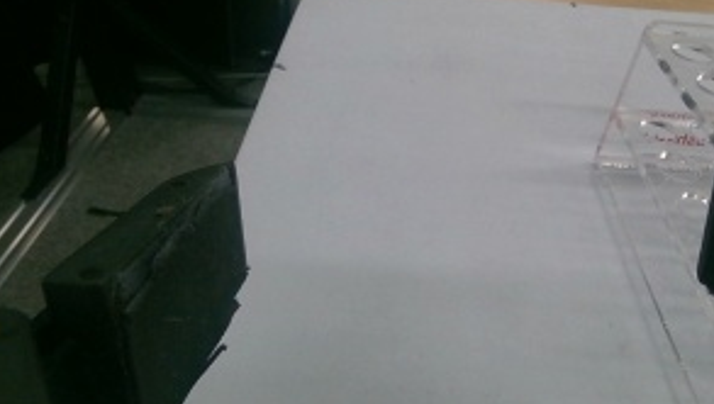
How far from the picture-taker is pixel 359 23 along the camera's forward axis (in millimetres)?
350

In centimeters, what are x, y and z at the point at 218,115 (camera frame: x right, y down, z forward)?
(-35.7, -22.7, 141.8)

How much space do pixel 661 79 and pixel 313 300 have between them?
0.846ft

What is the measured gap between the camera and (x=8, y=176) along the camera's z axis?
1.233 meters

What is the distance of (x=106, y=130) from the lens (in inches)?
53.88

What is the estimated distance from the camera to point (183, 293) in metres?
0.076

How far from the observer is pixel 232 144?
133.1cm

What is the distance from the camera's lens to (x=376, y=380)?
0.170 metres

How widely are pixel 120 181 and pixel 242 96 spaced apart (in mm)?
361

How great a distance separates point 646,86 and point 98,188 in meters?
1.176

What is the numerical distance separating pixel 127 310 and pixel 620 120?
21.8cm

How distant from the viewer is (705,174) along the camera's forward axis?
0.771ft

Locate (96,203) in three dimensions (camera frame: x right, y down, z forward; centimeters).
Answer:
(-54.7, 0.1, 118.5)

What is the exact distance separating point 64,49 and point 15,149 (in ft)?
0.907

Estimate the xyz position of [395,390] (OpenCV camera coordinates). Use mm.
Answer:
(13, 59, 168)

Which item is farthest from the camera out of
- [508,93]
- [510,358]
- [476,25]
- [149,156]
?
[149,156]

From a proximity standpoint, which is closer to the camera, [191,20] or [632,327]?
[632,327]

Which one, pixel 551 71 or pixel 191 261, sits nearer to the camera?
pixel 191 261

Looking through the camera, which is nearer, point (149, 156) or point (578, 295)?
point (578, 295)

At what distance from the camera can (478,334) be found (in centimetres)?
18.1

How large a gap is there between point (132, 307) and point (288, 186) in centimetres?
17.0

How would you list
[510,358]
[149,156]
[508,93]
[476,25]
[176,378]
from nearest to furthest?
[176,378]
[510,358]
[508,93]
[476,25]
[149,156]

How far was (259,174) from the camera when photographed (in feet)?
0.788
